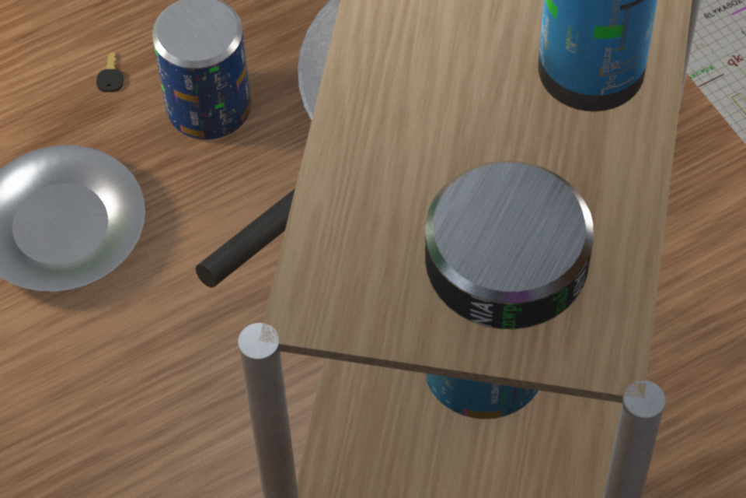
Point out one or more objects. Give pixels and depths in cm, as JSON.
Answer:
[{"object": "plate", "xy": [66, 217], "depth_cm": 159.9}, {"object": "key", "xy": [109, 77], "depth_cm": 167.6}]

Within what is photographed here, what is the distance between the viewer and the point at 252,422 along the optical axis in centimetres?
103.8

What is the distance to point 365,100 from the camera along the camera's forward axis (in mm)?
1049

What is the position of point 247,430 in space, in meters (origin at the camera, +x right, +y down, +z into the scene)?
(-0.098, 0.142, 1.496)

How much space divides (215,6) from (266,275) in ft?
0.742

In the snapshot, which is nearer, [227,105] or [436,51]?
[436,51]

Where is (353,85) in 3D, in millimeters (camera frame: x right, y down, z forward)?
(-11, -90, 1055)

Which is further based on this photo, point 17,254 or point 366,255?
point 17,254

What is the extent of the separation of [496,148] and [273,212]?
52.0cm

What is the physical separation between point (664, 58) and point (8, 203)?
718 mm

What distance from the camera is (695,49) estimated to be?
2.500 meters

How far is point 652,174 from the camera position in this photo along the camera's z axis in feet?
3.348

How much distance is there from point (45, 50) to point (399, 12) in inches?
27.10

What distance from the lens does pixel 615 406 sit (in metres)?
1.220

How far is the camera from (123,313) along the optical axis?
1.554m

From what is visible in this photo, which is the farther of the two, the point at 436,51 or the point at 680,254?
the point at 680,254

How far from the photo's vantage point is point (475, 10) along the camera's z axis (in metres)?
1.081

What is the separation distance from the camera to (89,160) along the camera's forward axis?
1.618 meters
